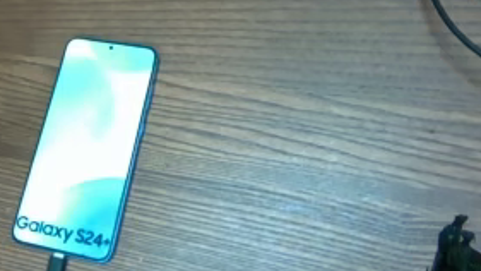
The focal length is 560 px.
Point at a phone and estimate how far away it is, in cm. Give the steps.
Location: (95, 117)
Edge pixels: (61, 251), (111, 41)
Apparent span = sqrt((111 - 61)**2 + (251 - 41)**2) = 216 px
Physical span ~ 15.6 cm
Depth = focal length * physical span / apparent span = 560 * 15.6 / 216 = 40.4 cm
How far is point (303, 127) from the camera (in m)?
0.390
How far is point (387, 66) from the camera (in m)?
0.396
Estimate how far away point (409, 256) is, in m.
0.348
